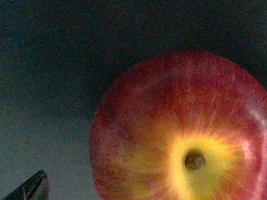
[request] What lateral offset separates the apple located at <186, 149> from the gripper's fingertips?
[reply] From here, 0.4 cm to the right.
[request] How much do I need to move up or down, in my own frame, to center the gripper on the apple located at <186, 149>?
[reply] Shift 1.0 cm up to line up.
